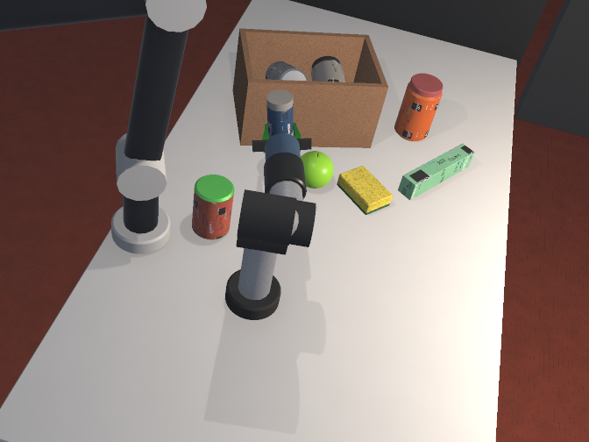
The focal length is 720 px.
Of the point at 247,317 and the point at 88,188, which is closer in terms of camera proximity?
the point at 247,317

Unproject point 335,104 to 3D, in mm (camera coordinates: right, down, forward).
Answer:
(87, -249, 1544)

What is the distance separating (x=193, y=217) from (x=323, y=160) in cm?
30.4

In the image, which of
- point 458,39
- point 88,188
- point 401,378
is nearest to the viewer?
point 401,378

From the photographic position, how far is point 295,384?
1195 millimetres

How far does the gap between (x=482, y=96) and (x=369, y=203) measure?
0.58m

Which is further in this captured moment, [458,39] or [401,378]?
[458,39]

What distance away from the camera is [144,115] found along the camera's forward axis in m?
1.13

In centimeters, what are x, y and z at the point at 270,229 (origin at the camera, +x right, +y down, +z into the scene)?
(-3.6, 1.2, 107.7)

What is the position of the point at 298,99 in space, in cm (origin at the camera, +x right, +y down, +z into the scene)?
(0.8, -25.6, 152.0)

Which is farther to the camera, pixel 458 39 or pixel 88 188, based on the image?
pixel 88 188

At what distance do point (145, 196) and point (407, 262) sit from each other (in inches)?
20.80

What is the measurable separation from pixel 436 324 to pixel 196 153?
0.62 meters

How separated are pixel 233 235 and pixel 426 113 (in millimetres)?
544

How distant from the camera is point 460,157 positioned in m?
1.60

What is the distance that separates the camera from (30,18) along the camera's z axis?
995 millimetres

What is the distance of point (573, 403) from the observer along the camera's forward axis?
2374mm

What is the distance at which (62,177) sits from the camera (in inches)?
107.44

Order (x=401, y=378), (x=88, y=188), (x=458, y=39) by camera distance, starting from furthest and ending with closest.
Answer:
(x=88, y=188) → (x=458, y=39) → (x=401, y=378)

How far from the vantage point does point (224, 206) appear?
1.33 metres

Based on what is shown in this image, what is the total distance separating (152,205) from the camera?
128.6cm

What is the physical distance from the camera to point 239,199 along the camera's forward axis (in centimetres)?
147.3

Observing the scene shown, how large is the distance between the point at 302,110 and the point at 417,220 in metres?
0.34
